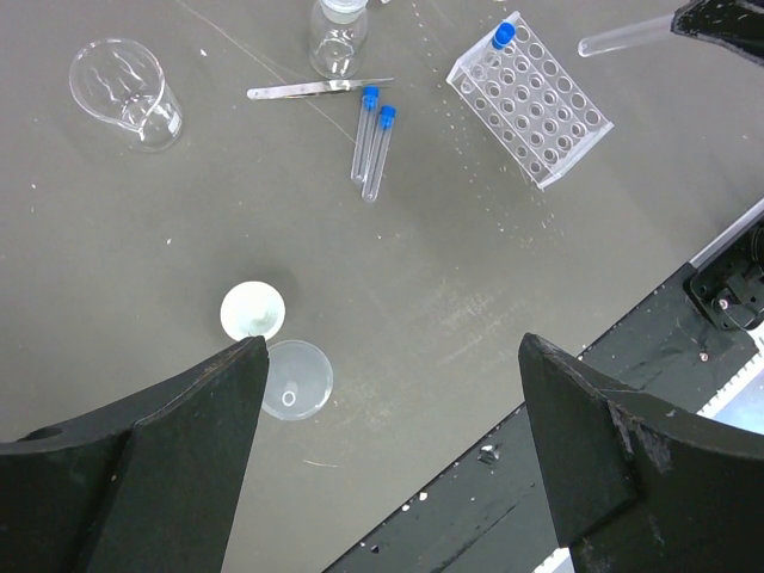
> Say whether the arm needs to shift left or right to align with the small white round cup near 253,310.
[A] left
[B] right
[A]
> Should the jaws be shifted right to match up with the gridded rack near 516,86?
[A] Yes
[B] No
[A]
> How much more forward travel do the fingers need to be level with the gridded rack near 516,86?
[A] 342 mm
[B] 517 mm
[A]
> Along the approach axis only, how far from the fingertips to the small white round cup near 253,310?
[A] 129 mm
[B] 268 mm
[A]
